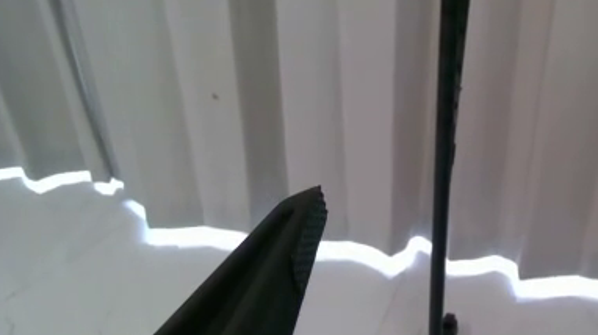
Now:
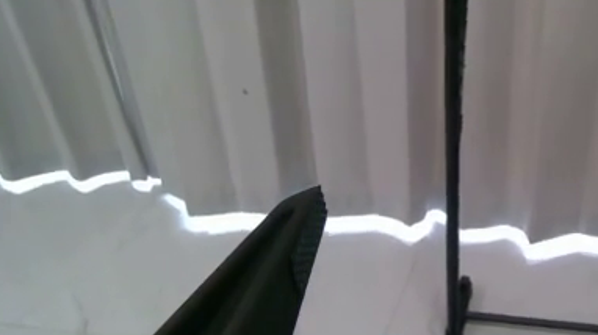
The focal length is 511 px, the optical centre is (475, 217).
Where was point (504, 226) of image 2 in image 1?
[496, 256]
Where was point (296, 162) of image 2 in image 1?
[269, 176]
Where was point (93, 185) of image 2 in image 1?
[48, 186]
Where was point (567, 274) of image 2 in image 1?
[562, 315]
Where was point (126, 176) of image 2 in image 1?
[86, 176]
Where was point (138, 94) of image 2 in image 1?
[102, 91]
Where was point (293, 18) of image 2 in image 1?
[275, 17]
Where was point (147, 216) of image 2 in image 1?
[106, 225]
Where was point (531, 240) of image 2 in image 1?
[523, 276]
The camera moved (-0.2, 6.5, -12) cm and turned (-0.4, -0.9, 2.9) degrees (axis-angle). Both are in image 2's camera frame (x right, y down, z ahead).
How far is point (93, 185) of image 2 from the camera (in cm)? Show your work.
In image 1: (48, 186)
Lens distortion: too large to triangulate
Depth by eye ≈ 158.6 cm
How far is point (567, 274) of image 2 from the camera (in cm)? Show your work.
In image 1: (562, 315)
Lens distortion: small
With the camera's turn undone = (562, 315) rotated by (0.4, 0.9, -2.9) degrees = (575, 307)
Disparity in y = 307 - 274 = 33 px
Pixels from centre = 307 - 217 = 90 px
Depth = (focal length · move down - pixels from centre · move ahead) / disparity = (511 · 6.5 - 90 · (-12)) / 33 = (3321.5 - (-1080)) / 33 = 4401.5 / 33 = 133.4 cm
